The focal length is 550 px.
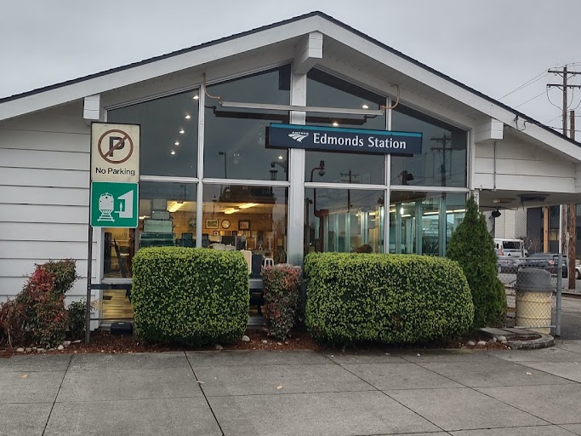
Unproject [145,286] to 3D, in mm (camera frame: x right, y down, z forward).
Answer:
(-1987, 939, 7418)

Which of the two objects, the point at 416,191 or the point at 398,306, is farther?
the point at 416,191

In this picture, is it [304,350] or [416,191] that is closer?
[304,350]

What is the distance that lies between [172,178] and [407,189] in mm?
4240

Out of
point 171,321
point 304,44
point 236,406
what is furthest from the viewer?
point 304,44

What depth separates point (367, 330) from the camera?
7.92 metres

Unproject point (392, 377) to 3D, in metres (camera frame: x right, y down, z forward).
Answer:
(1.23, 1.92, 6.65)

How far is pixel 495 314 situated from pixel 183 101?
6.38m

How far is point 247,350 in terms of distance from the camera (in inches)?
310

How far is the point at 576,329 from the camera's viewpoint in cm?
1106

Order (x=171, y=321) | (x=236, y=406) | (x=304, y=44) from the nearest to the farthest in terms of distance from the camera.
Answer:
(x=236, y=406) → (x=171, y=321) → (x=304, y=44)

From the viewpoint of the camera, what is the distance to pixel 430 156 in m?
10.3

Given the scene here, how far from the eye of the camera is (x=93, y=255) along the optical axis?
8.51 metres

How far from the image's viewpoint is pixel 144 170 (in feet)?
28.9

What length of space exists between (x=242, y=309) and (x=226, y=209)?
2.10 meters

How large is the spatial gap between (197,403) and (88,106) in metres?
4.96

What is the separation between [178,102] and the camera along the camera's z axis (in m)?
9.20

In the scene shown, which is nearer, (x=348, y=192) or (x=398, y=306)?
(x=398, y=306)

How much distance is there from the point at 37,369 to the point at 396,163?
268 inches

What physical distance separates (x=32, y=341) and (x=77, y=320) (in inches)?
26.8

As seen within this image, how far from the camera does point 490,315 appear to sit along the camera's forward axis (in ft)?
30.8

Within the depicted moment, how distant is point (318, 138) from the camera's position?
374 inches

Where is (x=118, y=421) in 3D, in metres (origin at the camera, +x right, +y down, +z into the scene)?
(-1.52, 1.80, 4.75)
